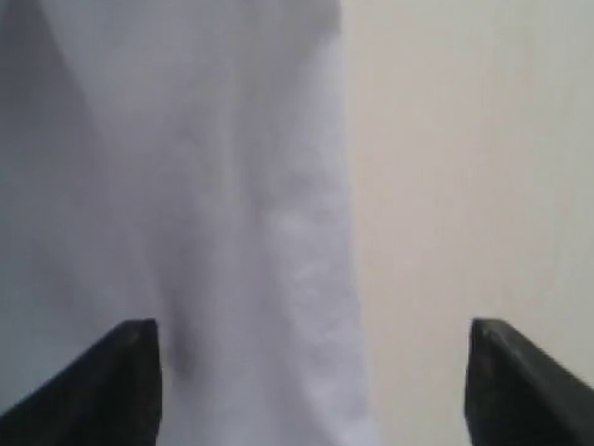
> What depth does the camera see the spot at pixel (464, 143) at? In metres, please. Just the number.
0.158
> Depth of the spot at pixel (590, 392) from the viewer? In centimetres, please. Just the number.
8.9
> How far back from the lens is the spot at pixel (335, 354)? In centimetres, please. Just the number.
15.6
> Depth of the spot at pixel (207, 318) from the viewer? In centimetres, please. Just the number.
14.8
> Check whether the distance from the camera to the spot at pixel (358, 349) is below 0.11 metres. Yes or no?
no
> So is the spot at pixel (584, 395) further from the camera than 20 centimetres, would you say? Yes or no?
no
